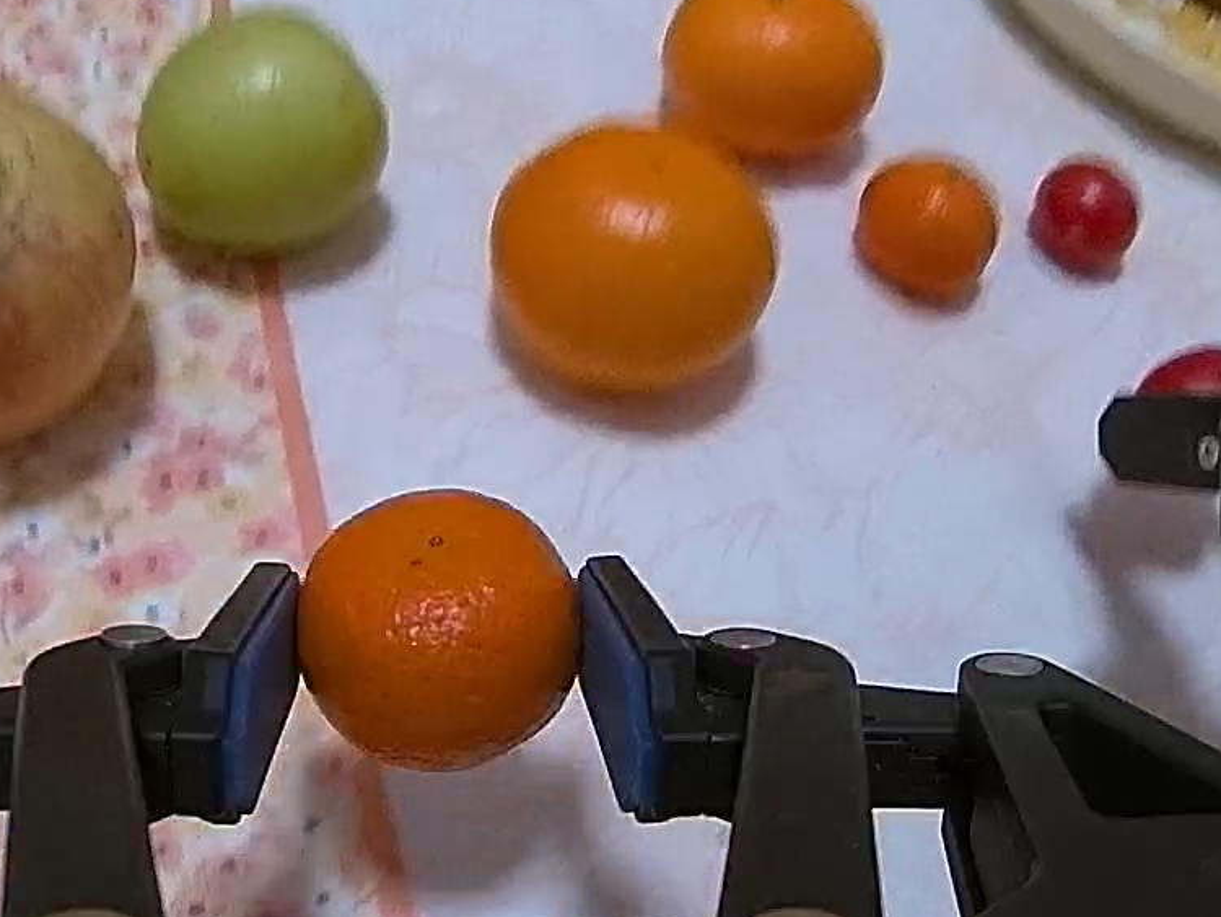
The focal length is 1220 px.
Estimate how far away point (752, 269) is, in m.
0.239
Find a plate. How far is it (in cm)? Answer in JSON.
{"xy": [1125, 51], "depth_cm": 33.7}
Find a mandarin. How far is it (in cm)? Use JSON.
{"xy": [627, 243], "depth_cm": 23.2}
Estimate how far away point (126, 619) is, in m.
0.212
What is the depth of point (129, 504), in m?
0.228
